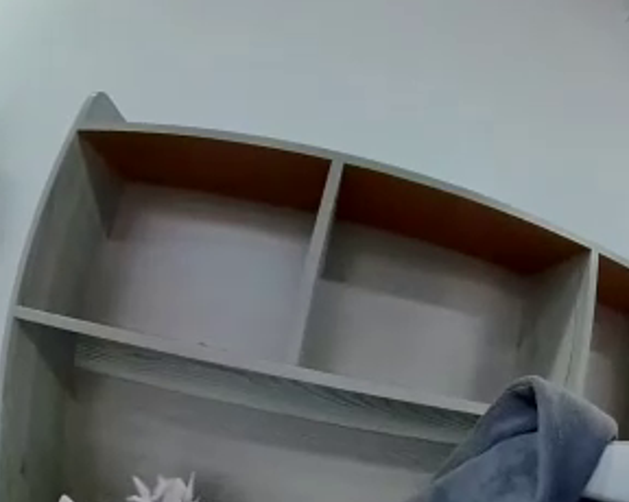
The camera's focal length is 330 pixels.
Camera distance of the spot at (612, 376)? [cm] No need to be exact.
Somewhere near 38 centimeters.
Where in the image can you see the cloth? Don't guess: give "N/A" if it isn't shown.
(529, 463)
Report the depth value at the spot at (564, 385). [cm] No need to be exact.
About 28 centimeters.
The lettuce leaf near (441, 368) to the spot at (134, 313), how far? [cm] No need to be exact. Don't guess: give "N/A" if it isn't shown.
N/A
